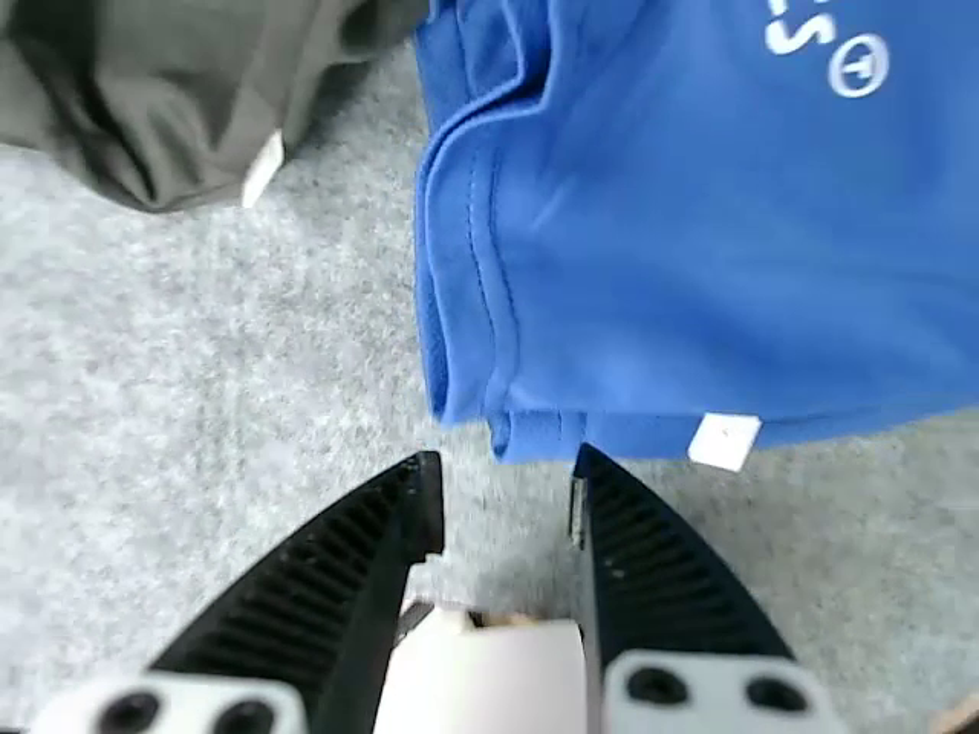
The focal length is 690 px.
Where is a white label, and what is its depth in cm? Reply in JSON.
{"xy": [724, 441], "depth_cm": 20.3}
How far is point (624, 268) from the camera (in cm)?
17.9
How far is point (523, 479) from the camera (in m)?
0.223
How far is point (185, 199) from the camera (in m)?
0.191
